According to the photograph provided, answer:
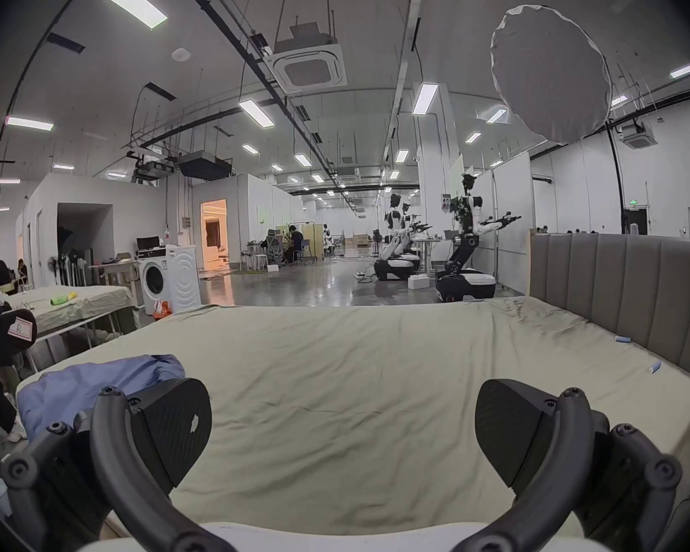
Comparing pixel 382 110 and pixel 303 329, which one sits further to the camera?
pixel 382 110

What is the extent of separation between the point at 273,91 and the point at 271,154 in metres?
5.380

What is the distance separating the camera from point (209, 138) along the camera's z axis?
6.819m

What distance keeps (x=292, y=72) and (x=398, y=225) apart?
3088 millimetres

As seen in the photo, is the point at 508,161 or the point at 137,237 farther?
the point at 137,237

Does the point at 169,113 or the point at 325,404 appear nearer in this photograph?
the point at 325,404

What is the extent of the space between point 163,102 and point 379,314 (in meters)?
8.214

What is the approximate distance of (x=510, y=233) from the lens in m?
2.769

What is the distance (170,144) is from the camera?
5.726 meters

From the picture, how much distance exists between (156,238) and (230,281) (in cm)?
383.7

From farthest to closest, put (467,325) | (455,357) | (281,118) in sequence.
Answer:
1. (281,118)
2. (467,325)
3. (455,357)

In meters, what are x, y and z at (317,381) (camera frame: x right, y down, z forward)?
(-0.066, 0.254, 0.540)

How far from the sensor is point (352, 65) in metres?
4.545

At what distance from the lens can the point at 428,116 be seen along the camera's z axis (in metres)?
5.522

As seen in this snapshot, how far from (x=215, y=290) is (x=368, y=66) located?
21.224ft

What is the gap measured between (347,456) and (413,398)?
20.3cm

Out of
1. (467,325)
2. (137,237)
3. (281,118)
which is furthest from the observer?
(281,118)

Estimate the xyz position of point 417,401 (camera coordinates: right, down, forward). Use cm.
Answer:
(15.0, 26.1, 44.0)

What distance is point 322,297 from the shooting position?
11.527ft

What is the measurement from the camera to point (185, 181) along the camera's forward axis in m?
6.683

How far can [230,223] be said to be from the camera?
23.688 feet

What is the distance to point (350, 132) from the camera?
8.195 metres

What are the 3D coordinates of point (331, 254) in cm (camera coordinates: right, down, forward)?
(-45.7, -74.2, 810.4)
